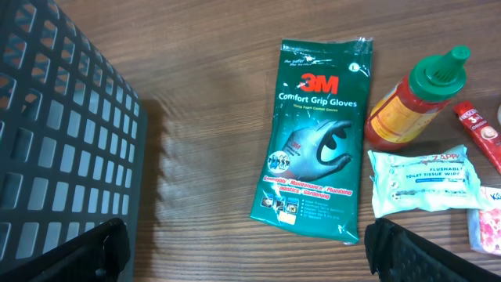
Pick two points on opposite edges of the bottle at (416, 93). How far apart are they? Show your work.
True span ≈ 4.8 cm
Edge pixels: (402, 79), (437, 114)
Span in pixels = √((437 − 402)² + (114 − 79)²) = 49 px
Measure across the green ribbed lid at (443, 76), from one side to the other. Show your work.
True span ≈ 3.8 cm
Edge pixels: (435, 55), (451, 97)
Span in pixels = √((451 − 435)² + (97 − 55)²) = 45 px
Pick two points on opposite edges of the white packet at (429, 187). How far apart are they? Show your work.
True span ≈ 6.5 cm
Edge pixels: (427, 156), (431, 210)
Span in pixels = √((431 − 427)² + (210 − 156)²) = 54 px
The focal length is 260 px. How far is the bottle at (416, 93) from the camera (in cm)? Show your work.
Depth = focal length × true span ÷ span in pixels = 260 × 4.8 ÷ 49 = 25.5 cm
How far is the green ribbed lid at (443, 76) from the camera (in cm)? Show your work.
Depth = focal length × true span ÷ span in pixels = 260 × 3.8 ÷ 45 = 22.0 cm
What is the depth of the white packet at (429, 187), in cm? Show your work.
Depth = focal length × true span ÷ span in pixels = 260 × 6.5 ÷ 54 = 31.3 cm
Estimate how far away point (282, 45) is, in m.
0.415
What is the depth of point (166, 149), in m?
0.413
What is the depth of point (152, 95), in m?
0.451
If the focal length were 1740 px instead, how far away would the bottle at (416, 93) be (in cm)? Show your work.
Depth = focal length × true span ÷ span in pixels = 1740 × 4.8 ÷ 49 = 170.4 cm
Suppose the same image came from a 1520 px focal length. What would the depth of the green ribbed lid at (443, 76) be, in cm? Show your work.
Depth = focal length × true span ÷ span in pixels = 1520 × 3.8 ÷ 45 = 128.4 cm
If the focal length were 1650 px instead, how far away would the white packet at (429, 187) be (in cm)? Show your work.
Depth = focal length × true span ÷ span in pixels = 1650 × 6.5 ÷ 54 = 198.6 cm
